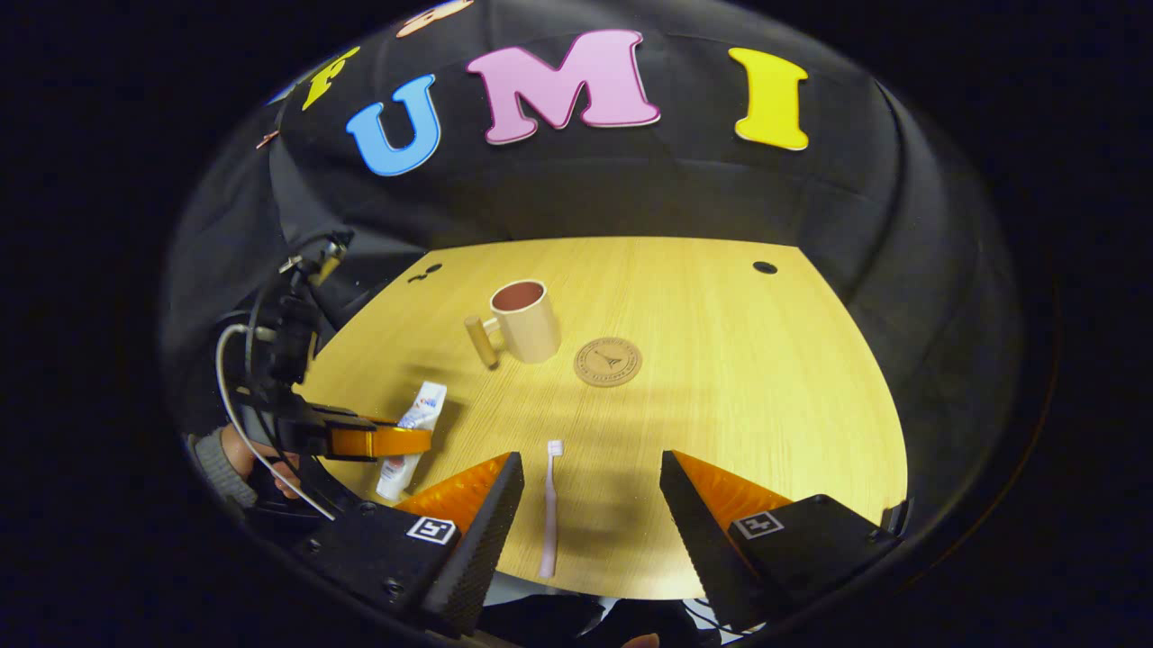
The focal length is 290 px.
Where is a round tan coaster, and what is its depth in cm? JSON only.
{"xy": [606, 363], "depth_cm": 36.2}
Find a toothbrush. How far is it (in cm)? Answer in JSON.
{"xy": [554, 444], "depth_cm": 28.2}
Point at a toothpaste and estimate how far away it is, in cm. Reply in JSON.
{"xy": [422, 415], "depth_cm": 25.0}
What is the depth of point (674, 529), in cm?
18.9
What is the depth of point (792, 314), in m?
0.371
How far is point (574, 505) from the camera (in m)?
0.226
